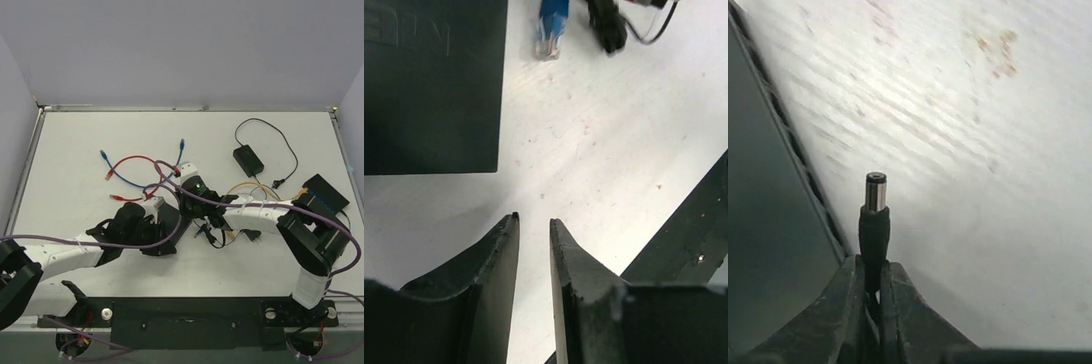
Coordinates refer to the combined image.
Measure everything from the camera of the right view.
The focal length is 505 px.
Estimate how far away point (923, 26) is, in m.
0.172
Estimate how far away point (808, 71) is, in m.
0.177
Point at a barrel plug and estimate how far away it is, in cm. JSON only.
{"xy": [874, 202], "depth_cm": 13.5}
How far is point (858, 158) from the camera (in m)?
0.176
